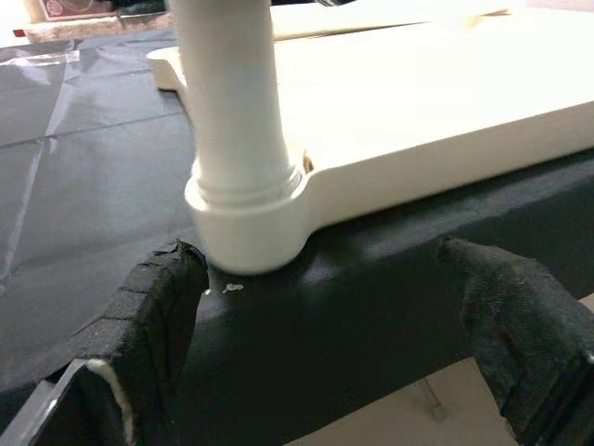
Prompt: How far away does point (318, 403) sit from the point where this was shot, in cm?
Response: About 18.7cm

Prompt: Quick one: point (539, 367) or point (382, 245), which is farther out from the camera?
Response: Point (382, 245)

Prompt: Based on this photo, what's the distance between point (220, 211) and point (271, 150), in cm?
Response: About 3.1cm

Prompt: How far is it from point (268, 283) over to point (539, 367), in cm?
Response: About 11.1cm

